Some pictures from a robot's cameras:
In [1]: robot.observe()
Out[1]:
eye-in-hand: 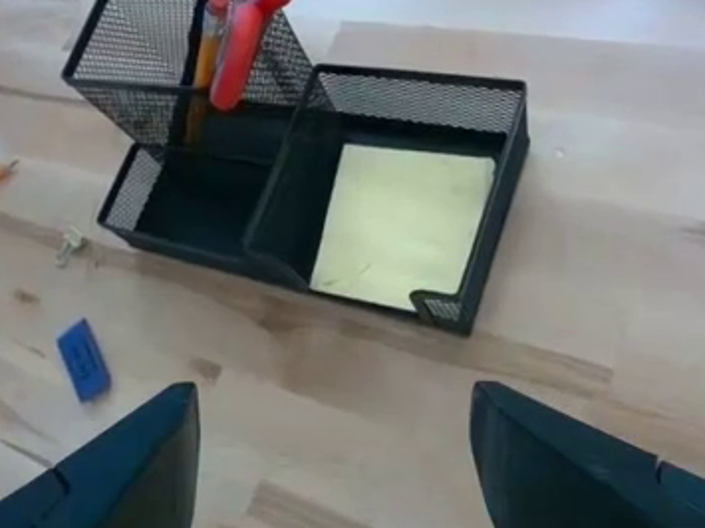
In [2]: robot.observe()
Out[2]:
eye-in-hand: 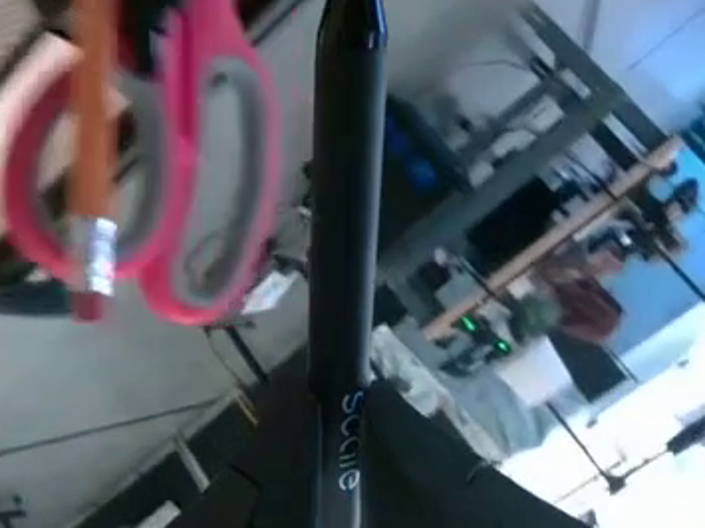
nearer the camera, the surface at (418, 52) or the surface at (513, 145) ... The surface at (418, 52).
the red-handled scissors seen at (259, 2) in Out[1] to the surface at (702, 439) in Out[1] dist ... 24 centimetres.
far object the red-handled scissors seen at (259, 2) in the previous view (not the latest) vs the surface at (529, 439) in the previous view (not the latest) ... The red-handled scissors seen at (259, 2) in the previous view (not the latest).
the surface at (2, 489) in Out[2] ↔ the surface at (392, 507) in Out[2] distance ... 342 centimetres.
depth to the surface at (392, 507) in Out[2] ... 8 centimetres.
